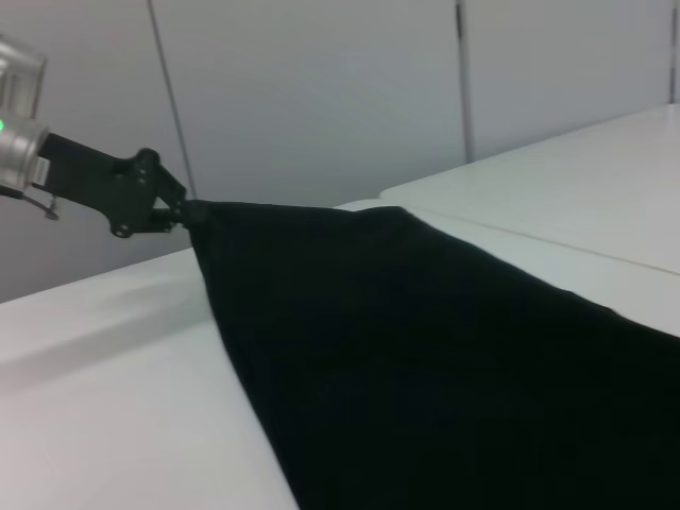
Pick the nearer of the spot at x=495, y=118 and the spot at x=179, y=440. the spot at x=179, y=440
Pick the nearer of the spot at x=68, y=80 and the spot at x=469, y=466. the spot at x=469, y=466
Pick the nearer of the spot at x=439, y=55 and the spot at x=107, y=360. the spot at x=107, y=360
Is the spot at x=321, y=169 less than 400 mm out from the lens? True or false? false
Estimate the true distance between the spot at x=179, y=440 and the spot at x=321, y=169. 578 mm
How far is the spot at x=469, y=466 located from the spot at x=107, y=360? 305 mm
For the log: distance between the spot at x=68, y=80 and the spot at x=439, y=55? 485 mm
